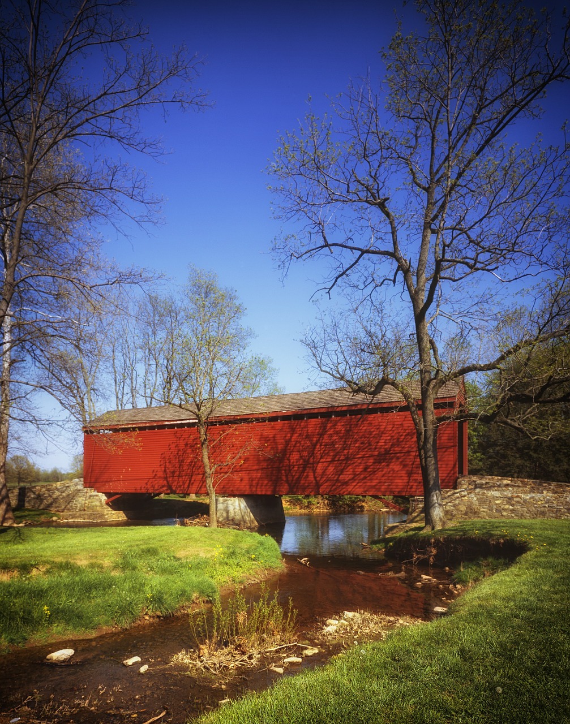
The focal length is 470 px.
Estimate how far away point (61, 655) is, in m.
5.812
